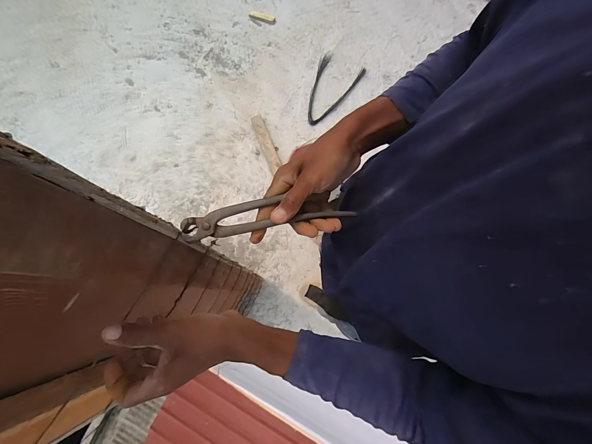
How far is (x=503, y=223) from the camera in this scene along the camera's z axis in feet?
0.619

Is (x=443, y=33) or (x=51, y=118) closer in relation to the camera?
(x=51, y=118)

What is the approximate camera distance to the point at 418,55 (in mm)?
1702

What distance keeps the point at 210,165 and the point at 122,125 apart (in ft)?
1.633

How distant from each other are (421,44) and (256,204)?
186.5cm

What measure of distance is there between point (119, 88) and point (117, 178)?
0.511m

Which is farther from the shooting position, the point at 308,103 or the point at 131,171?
the point at 308,103

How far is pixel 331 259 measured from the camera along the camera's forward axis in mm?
472

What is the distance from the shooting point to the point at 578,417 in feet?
0.503

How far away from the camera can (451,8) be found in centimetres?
178.2

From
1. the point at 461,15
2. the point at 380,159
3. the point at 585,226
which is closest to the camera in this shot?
the point at 585,226

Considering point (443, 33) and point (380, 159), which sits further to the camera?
point (443, 33)

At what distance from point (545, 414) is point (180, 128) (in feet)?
5.613

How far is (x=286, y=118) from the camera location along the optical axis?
63.92 inches

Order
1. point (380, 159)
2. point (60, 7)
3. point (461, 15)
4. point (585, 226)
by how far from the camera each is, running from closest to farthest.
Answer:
1. point (585, 226)
2. point (380, 159)
3. point (60, 7)
4. point (461, 15)

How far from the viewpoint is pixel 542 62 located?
0.186 metres

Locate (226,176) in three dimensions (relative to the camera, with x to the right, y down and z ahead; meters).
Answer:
(-0.354, -0.231, 1.505)

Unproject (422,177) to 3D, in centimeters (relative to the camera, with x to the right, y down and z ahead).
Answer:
(12.2, -4.3, 28.4)

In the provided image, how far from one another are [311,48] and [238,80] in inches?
18.91

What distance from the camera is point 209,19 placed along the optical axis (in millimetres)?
1761

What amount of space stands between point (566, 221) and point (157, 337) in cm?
34.2

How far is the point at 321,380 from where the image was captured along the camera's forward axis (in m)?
0.321

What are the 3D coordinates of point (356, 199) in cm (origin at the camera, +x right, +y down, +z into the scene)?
(8.4, -3.2, 41.1)
